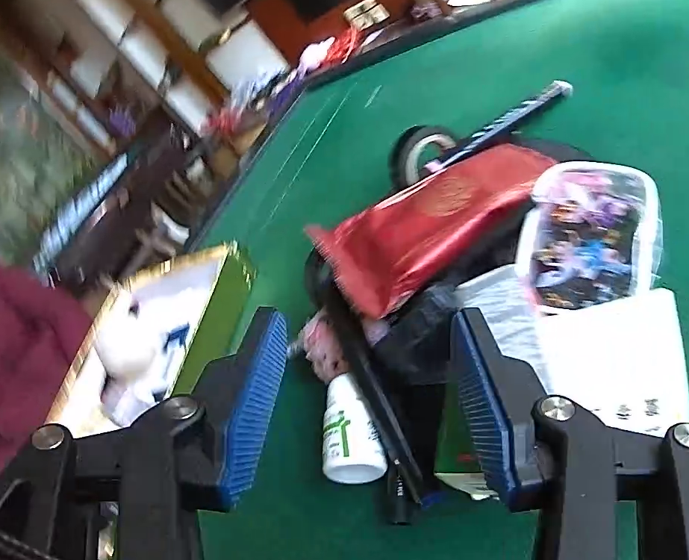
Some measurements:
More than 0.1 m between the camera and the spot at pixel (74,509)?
No
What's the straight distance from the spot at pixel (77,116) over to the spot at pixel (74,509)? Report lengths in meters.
3.491 m
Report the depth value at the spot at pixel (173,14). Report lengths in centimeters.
233.0 cm
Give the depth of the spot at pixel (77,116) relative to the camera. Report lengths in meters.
2.761 m
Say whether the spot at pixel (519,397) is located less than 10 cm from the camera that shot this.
Yes
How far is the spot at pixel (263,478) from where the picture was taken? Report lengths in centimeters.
28.5 cm
